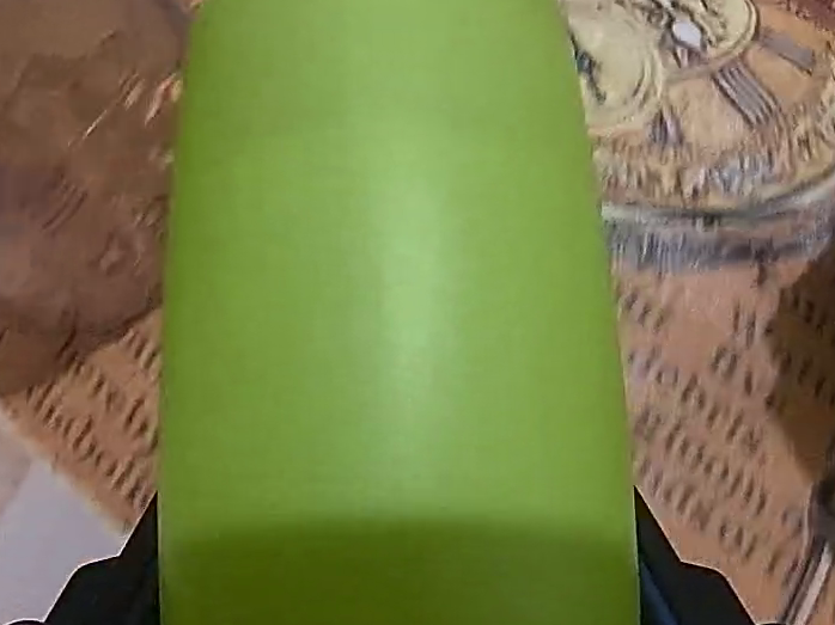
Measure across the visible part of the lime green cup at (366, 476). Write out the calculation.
Physical size ≈ 5.8 cm
Opposite edges: (161, 481), (630, 470)
Size in pixels = sqrt((630 - 161)^2 + (481 - 470)^2) = 469 px
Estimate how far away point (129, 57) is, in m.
0.102
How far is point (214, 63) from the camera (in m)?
0.097
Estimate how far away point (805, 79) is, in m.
0.139
